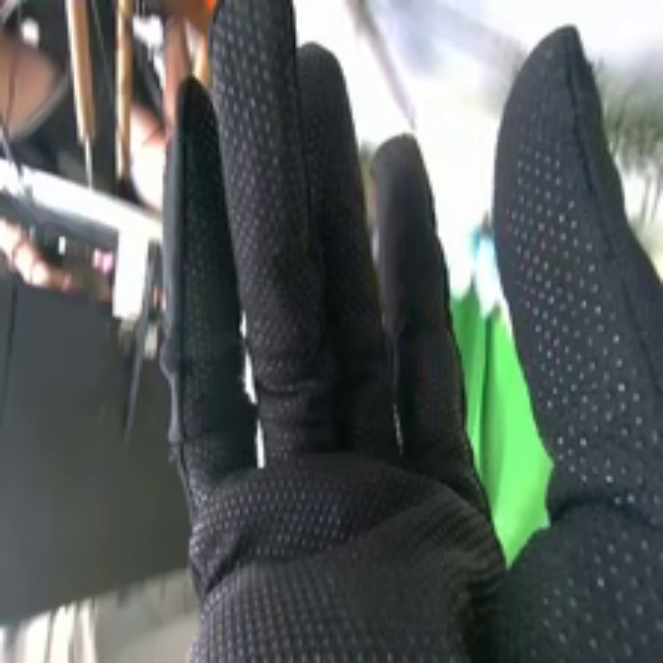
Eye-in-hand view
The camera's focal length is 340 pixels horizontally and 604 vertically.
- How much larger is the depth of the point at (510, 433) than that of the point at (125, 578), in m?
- Approximately 0.577 meters.
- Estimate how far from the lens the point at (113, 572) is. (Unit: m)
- Approximately 0.695 meters.
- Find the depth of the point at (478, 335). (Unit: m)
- Approximately 1.400 meters.
